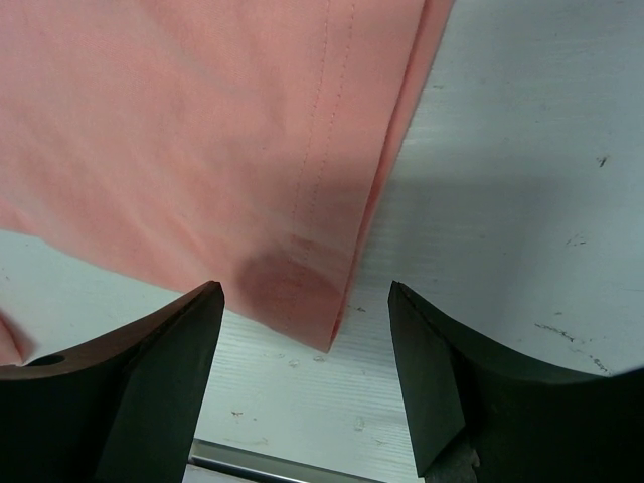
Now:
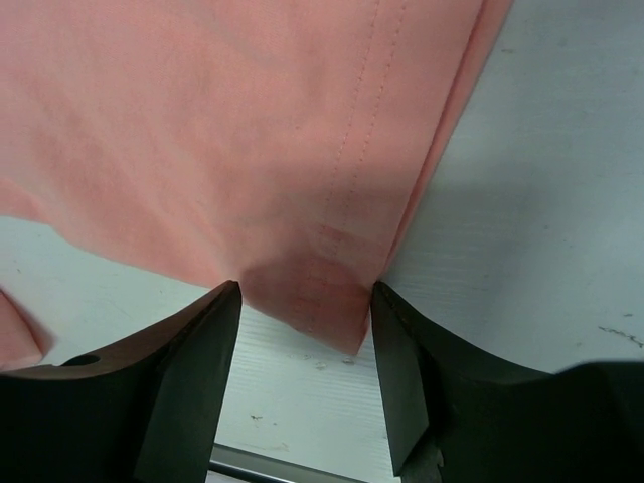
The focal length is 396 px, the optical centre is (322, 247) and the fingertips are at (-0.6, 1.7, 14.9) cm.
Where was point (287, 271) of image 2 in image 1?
[264, 274]
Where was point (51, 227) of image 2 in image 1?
[39, 238]
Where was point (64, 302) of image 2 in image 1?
[48, 308]
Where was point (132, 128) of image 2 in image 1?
[114, 148]
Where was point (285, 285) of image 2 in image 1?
[262, 287]
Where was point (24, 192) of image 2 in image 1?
[12, 206]
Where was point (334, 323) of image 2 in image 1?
[307, 323]
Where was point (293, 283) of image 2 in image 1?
[270, 285]
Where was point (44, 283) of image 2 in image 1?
[29, 291]
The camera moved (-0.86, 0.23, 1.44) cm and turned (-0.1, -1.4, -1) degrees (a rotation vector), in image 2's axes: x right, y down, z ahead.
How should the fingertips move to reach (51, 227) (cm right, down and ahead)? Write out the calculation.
In image 1: (39, 238)
Lens distortion: small
Without the rotation = (39, 238) rotated by (0.1, 1.4, 1) degrees = (54, 233)
Disparity in y = 233 − 227 = 6 px, too small to triangulate
Depth ≈ 18.6 cm
Right of the camera ≈ -12.9 cm
Down from the camera ≈ -0.9 cm
From the fingertips = (right, down, depth) − fingertips = (-12.9, -0.9, 18.6) − (-0.6, 1.7, 14.9) = (-12.3, -2.6, 3.7) cm
Would closing now pinch that exact spot? no
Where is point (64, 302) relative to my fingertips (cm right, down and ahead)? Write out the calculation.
In image 1: (48, 308)
Lens distortion: small
Without the rotation = (48, 308) rotated by (0.1, 1.4, 1) degrees = (61, 302)
Disparity in x = 61 − 64 = -3 px, too small to triangulate
Depth ≈ 22.1 cm
Right of the camera ≈ -14.6 cm
Down from the camera ≈ 3.1 cm
From the fingertips = (right, down, depth) − fingertips = (-14.6, 3.1, 22.1) − (-0.6, 1.7, 14.9) = (-14.0, 1.4, 7.2) cm
Would closing now pinch that exact spot? no
